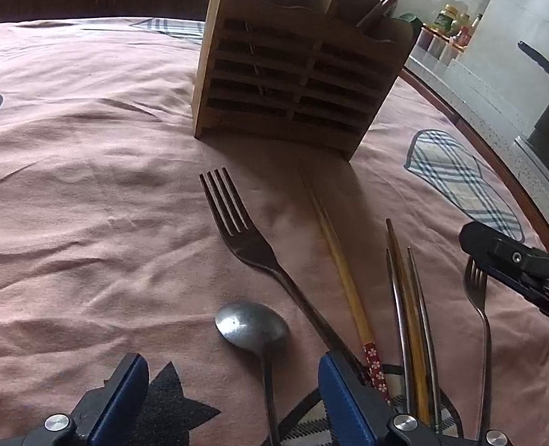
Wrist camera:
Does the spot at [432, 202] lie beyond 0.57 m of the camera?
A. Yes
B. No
B
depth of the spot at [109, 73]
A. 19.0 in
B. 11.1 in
B
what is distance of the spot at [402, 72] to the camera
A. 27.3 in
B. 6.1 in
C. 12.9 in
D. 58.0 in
A
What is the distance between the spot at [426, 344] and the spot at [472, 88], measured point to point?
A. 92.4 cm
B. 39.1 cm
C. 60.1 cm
A
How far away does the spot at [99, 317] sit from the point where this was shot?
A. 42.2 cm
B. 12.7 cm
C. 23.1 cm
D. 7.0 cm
B
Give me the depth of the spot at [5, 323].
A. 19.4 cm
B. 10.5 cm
B
